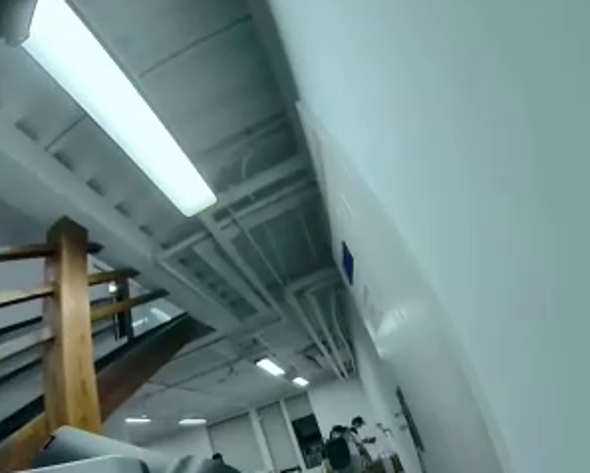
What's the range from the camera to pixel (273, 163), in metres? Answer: Approx. 1.972 metres
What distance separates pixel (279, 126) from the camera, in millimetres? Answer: Approx. 1790 millimetres
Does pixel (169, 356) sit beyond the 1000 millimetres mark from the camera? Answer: Yes
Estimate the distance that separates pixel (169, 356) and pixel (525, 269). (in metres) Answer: Approx. 2.111 metres
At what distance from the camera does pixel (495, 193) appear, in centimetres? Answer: Approx. 37.9 centimetres
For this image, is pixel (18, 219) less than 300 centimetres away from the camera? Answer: Yes
